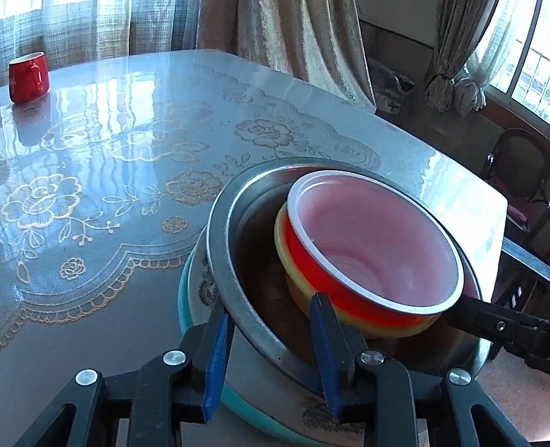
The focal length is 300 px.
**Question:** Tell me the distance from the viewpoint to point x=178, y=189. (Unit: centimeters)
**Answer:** Roughly 27.5 cm.

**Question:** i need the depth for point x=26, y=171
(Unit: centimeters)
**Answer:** Roughly 24.7 cm.

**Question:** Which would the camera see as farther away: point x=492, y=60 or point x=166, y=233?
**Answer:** Point x=492, y=60.

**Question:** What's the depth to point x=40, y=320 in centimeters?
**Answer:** Roughly 14.5 cm.

